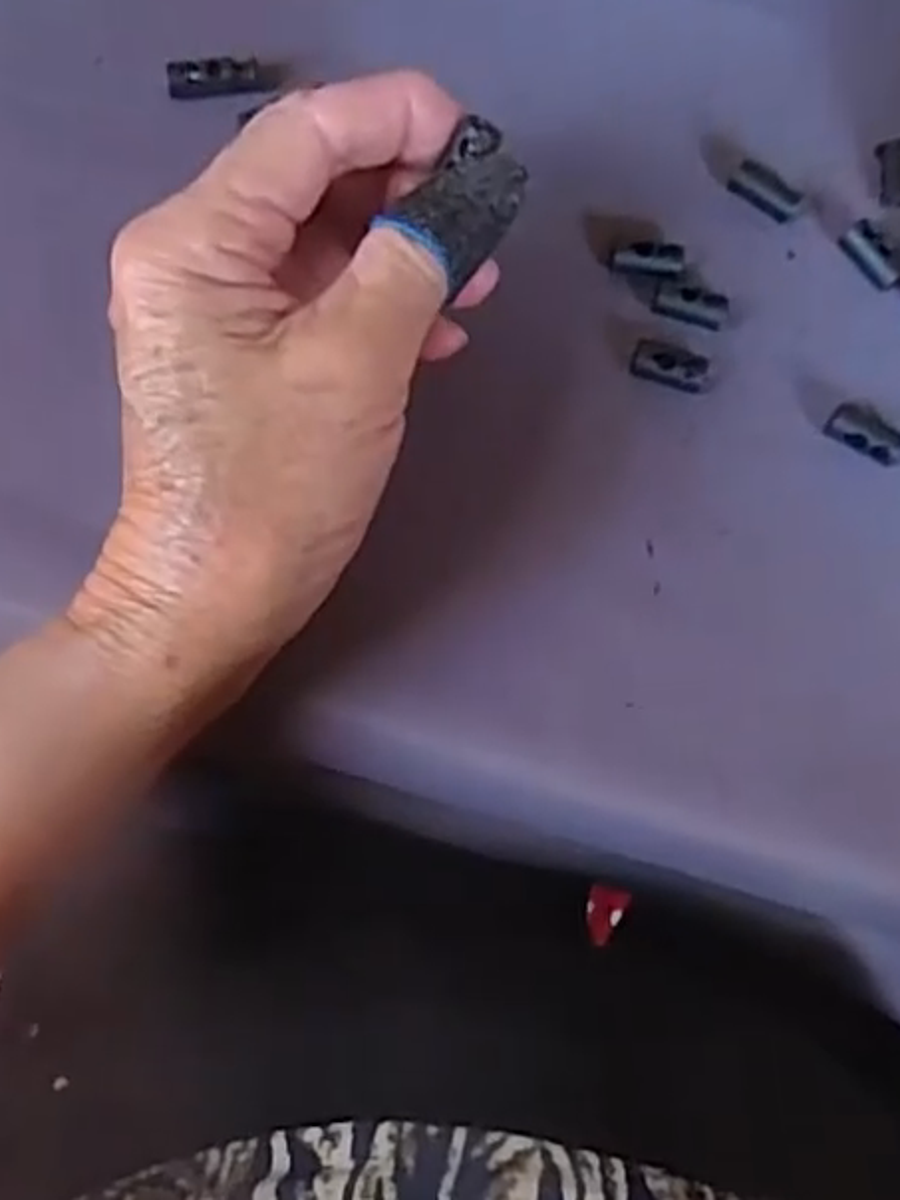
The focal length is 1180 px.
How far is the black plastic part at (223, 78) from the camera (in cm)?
31.6
